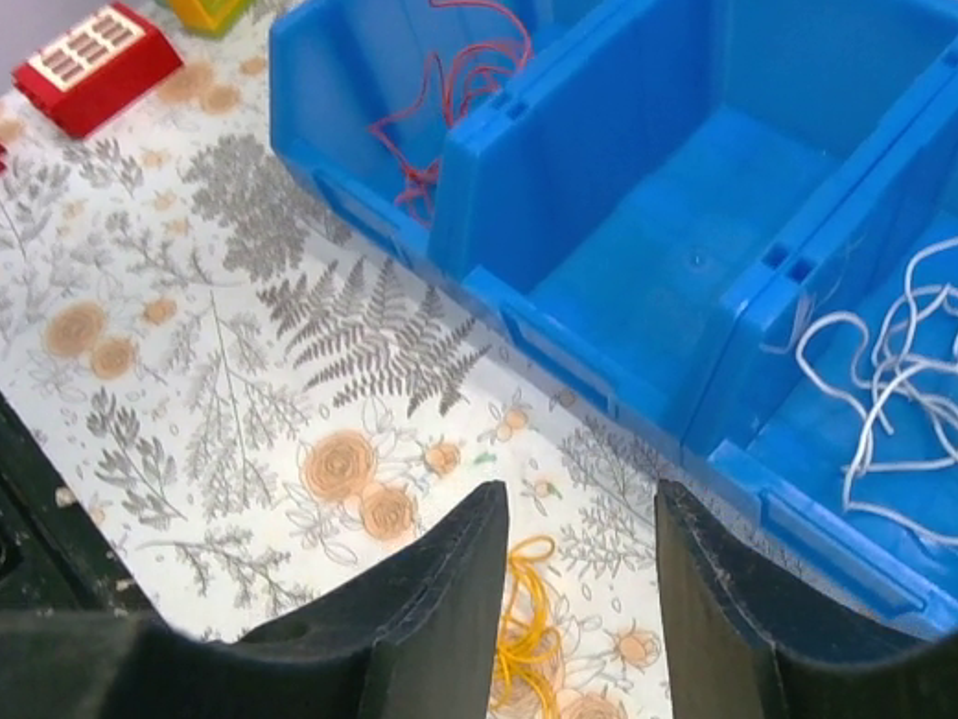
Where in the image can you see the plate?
Not in view

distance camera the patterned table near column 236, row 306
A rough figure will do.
About 44 cm

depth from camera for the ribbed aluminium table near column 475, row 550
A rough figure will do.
Can't see any ribbed aluminium table

